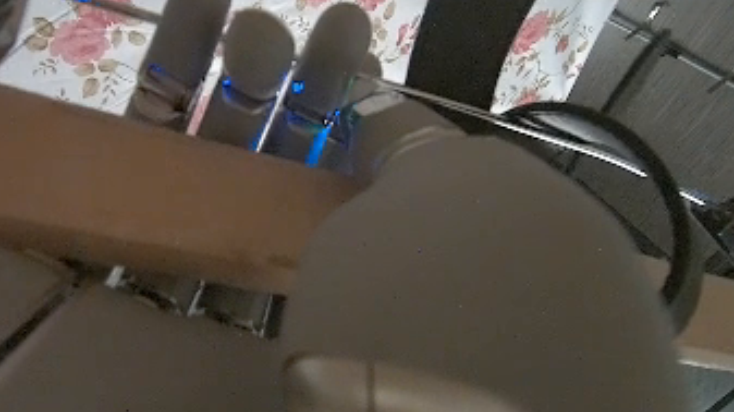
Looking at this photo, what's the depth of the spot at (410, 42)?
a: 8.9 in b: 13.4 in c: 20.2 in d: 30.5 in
d

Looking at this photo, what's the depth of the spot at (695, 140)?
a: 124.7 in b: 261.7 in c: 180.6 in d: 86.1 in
d

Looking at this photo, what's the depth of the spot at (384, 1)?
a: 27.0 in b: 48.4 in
a

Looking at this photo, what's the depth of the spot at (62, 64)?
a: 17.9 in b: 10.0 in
a

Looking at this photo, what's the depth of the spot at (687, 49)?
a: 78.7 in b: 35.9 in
a

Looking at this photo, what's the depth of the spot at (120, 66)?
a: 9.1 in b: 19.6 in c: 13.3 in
b

